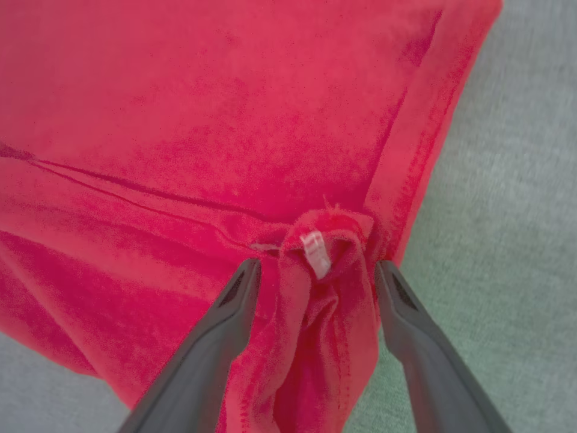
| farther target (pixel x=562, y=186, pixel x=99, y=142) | pixel x=99, y=142 |
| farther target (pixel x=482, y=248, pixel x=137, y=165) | pixel x=137, y=165 |
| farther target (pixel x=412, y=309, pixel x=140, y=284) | pixel x=140, y=284 |
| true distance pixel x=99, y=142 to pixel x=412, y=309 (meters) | 0.164 |
